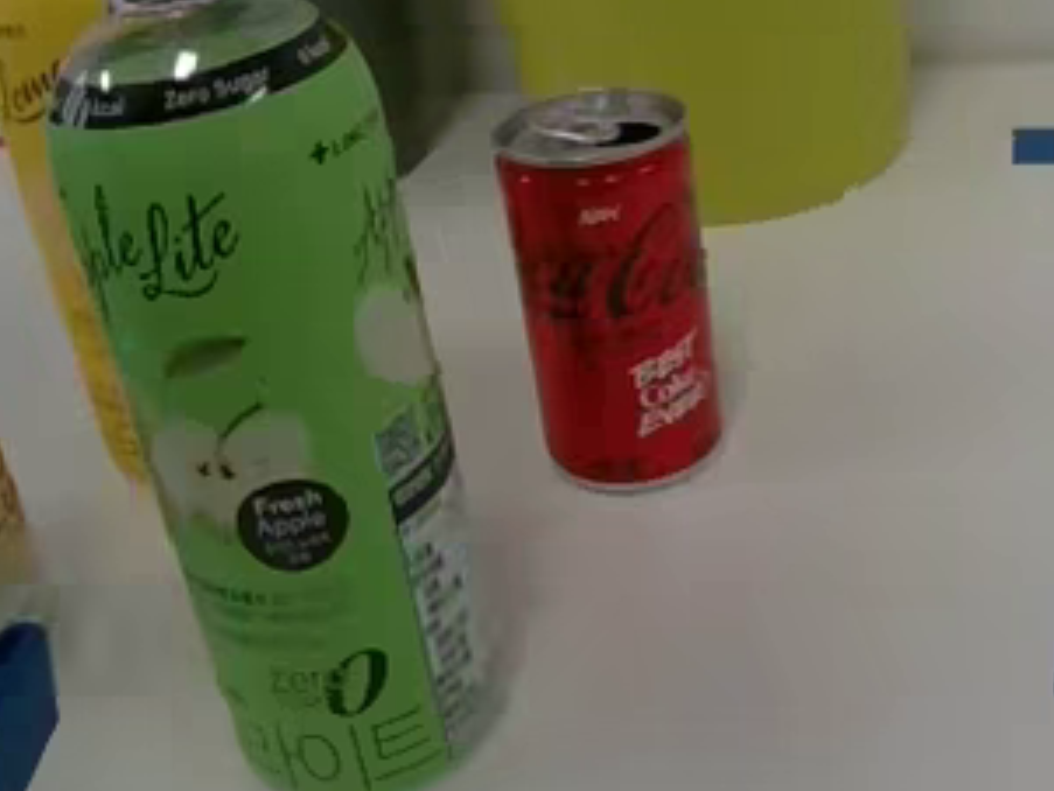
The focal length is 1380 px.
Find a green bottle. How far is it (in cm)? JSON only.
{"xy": [232, 197], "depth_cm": 23.6}
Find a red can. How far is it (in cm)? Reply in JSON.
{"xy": [607, 243], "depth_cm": 35.2}
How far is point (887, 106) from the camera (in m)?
0.552
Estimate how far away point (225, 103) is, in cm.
23.3
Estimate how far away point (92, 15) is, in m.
0.357
